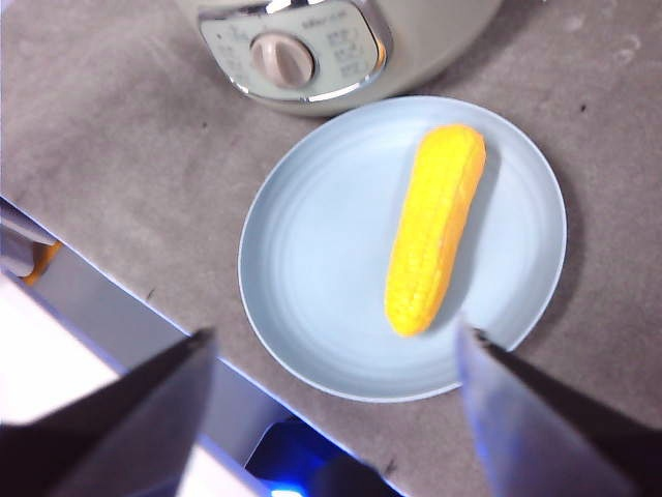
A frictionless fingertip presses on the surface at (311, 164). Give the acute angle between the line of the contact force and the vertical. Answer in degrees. 43 degrees
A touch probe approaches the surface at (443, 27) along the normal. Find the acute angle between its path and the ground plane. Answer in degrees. 2 degrees
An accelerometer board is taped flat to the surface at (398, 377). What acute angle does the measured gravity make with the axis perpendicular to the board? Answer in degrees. 32 degrees
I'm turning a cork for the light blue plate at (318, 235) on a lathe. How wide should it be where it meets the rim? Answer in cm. 19 cm
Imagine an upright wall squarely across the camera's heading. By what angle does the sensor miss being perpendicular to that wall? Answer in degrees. 32 degrees
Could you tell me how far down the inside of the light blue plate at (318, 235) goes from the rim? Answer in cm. 2 cm
